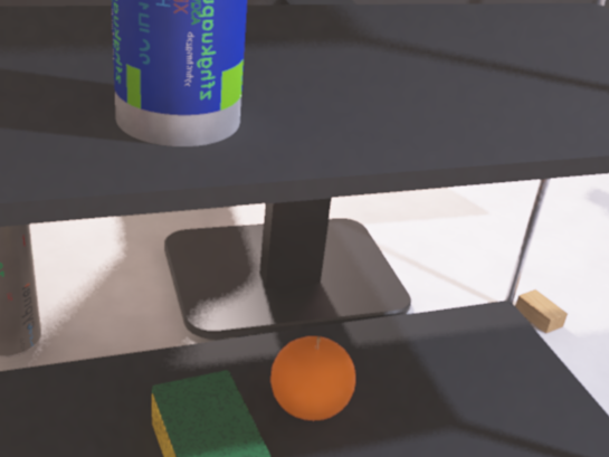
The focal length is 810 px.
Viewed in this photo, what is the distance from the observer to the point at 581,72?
49.4 centimetres

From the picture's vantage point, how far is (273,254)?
744mm

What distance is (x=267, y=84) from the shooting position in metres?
0.430

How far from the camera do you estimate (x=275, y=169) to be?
0.350m

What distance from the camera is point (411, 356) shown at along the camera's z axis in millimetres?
699

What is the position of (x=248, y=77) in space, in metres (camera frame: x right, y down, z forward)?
(-0.030, -0.081, 0.435)

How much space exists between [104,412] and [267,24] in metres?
0.314

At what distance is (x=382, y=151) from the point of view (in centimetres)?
37.5

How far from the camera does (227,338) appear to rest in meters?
0.712

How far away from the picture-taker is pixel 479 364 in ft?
2.293

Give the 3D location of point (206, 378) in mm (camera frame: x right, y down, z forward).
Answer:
(-73, 111, 596)

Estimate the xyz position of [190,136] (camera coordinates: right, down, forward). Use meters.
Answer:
(-0.050, -0.041, 0.358)

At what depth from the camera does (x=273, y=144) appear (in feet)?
1.214
